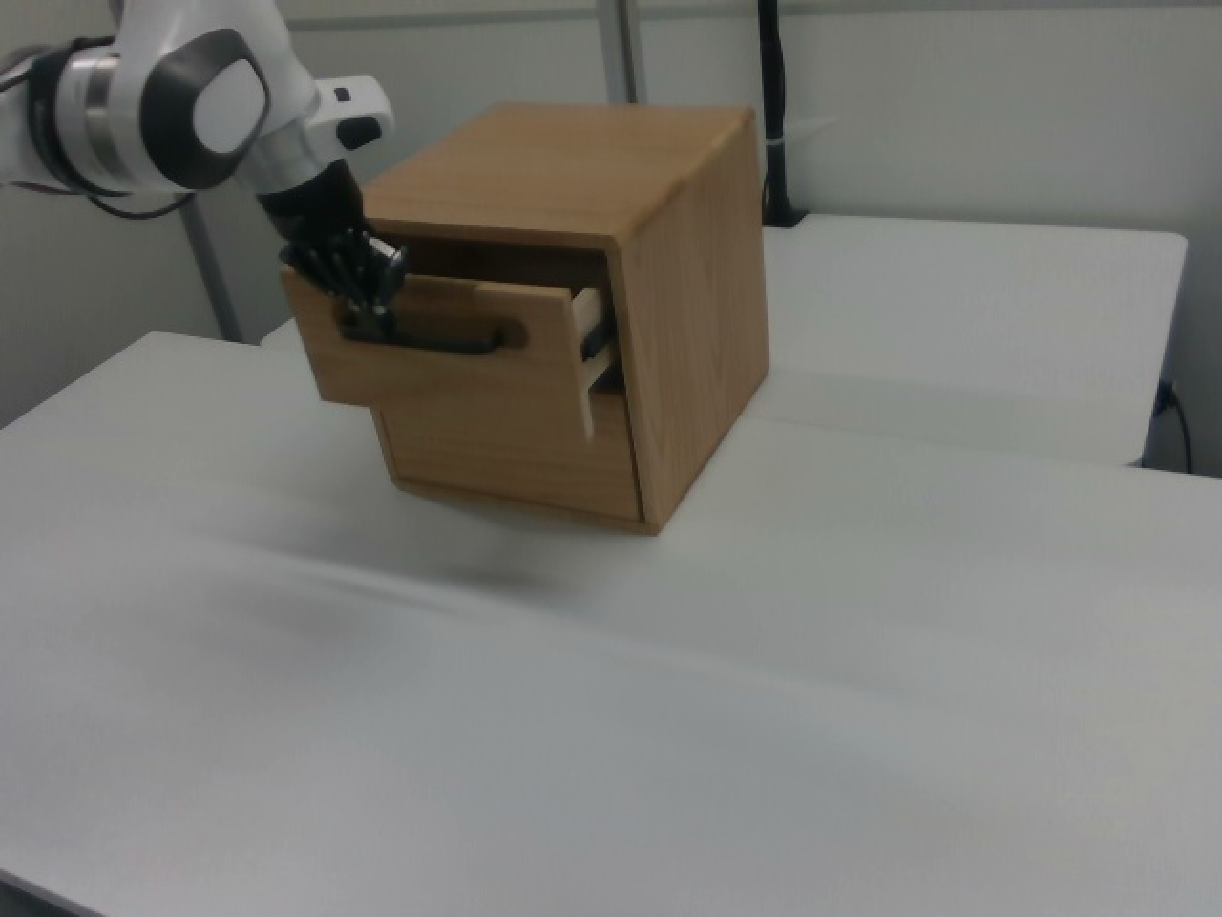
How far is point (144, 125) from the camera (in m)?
0.728
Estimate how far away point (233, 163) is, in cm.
78.1
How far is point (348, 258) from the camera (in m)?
0.951
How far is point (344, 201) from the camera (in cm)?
90.8
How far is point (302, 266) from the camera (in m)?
0.990
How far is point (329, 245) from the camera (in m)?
0.948
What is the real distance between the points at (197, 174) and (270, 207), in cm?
13.6
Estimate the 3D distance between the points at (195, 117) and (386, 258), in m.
0.224
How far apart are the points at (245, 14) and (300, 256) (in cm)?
24.1
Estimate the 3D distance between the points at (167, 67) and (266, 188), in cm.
14.5
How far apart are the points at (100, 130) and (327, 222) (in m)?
0.197
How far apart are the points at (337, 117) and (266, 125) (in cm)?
5.3
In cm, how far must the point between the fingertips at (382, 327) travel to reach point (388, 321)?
1.7
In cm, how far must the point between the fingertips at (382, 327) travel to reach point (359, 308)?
3.5
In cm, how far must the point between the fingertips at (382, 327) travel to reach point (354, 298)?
4.6
